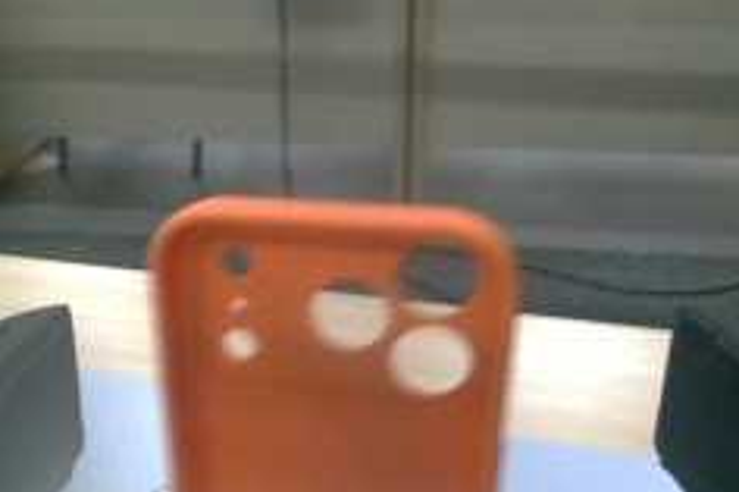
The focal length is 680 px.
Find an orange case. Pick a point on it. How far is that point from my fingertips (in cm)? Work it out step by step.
Where the fingertips would meet: pixel (362, 333), depth ≈ 11.2 cm
Orange case: pixel (336, 468), depth ≈ 15.9 cm
Forward = object depth - fingertip depth = 15.9 - 11.2 = 4.7 cm
Right of the fingertips ≈ -0.2 cm
Down from the fingertips ≈ 3.4 cm
Straight-line distance = √(forward² + right² + down²) = √(4.7² + (-0.2)² + 3.4²) = 5.8 cm
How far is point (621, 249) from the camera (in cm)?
156.1
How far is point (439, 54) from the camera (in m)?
1.299
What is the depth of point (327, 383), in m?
0.153
